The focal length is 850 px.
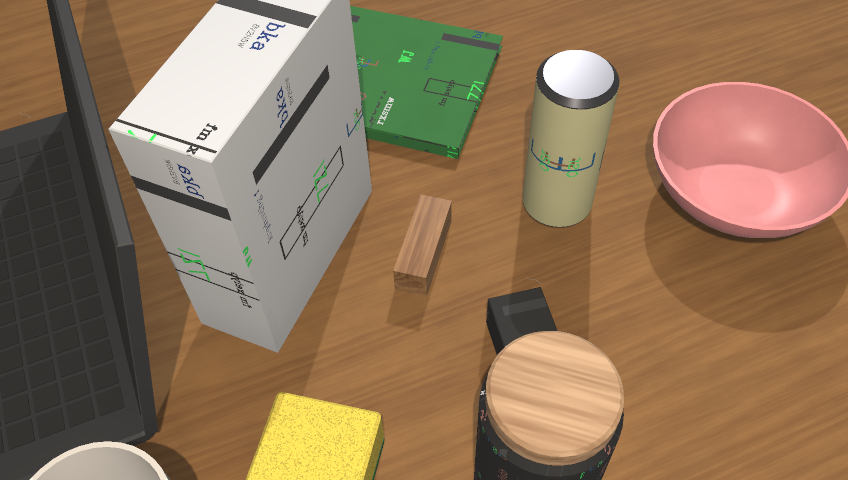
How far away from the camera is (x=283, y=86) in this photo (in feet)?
1.524

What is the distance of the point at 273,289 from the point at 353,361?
79 millimetres

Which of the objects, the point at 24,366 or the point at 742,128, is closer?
the point at 24,366

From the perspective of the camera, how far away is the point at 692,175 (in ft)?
2.155

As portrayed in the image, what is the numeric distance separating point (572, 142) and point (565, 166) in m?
0.025

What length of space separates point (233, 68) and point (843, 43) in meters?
0.559

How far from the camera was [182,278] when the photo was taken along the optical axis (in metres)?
0.546

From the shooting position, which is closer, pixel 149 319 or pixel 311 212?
pixel 311 212

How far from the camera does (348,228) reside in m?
0.636

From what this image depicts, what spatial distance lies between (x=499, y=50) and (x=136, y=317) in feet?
1.408

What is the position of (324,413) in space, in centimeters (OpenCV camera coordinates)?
(-6.0, 10.5, 51.2)

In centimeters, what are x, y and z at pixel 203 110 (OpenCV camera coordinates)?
(-11.4, -6.7, 43.8)

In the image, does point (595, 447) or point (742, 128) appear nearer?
point (595, 447)

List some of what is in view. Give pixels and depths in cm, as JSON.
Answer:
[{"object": "block", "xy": [422, 245], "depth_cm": 60.1}, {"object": "jar", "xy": [548, 411], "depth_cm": 39.9}]

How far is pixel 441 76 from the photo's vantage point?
71.5 cm

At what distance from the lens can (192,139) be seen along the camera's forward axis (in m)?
0.426

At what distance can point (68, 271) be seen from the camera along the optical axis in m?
0.610

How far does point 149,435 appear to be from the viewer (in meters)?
0.542
